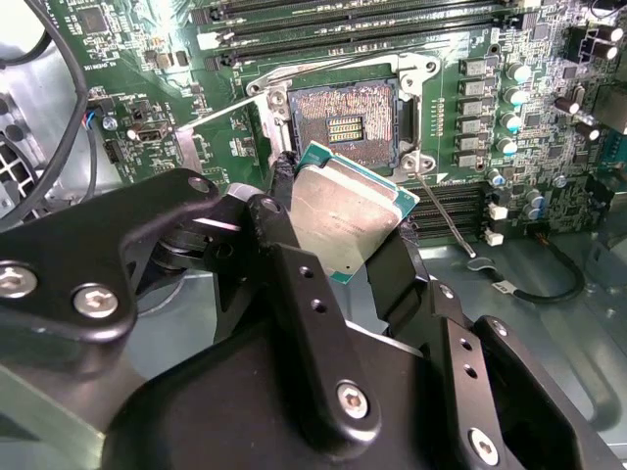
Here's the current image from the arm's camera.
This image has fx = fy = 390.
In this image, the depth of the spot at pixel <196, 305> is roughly 0.25 m.
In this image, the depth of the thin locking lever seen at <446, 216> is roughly 0.20 m.
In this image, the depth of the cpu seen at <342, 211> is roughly 0.14 m.
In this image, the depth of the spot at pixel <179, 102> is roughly 0.21 m.
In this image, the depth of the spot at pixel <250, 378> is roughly 0.07 m.
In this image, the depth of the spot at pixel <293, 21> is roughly 0.19 m.
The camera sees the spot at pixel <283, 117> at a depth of 0.21 m.
